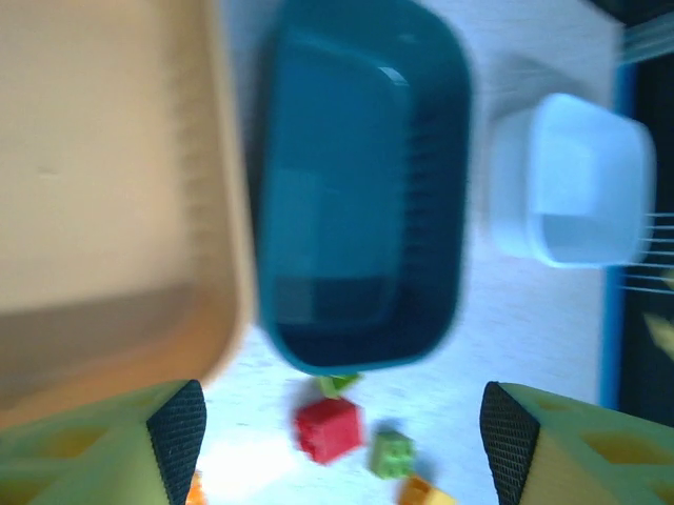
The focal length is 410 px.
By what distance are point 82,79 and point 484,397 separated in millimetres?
252

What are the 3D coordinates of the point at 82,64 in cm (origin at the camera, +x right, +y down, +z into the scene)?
(-13.9, -10.3, 22.2)

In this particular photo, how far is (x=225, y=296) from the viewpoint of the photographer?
0.23m

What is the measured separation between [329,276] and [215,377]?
0.13m

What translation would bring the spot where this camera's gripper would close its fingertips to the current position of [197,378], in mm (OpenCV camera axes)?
(-72, 30, 115)

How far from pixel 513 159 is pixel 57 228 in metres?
0.37

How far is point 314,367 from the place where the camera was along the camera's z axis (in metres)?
0.24

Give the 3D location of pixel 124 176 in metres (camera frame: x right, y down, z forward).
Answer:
(-0.123, -0.044, 0.237)

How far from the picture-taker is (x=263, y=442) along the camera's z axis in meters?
0.29

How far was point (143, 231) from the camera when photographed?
0.24 meters

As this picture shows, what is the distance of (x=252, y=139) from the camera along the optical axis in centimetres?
27.9

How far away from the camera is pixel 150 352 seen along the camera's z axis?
0.25m

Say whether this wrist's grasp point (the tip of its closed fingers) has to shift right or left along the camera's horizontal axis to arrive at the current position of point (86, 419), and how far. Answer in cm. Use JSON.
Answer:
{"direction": "left", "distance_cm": 4.5}

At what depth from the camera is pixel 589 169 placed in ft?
1.77

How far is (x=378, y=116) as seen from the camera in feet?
1.10

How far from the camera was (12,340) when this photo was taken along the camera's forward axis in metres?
0.21

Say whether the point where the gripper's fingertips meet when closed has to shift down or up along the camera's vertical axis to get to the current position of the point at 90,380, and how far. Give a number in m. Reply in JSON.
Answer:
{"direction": "down", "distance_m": 0.038}

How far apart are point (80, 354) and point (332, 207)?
0.19 meters

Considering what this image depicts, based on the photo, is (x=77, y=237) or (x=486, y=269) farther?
(x=486, y=269)

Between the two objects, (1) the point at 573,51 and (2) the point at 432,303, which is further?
(1) the point at 573,51

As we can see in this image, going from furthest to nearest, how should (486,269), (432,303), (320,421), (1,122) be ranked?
(486,269), (432,303), (320,421), (1,122)

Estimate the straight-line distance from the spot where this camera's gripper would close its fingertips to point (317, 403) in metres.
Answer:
0.24

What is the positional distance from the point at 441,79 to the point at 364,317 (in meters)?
0.20

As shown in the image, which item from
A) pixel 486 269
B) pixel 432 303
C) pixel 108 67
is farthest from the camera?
pixel 486 269

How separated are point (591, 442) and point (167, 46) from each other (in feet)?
0.90

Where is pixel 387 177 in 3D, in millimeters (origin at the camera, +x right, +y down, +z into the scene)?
(42, -62, 343)
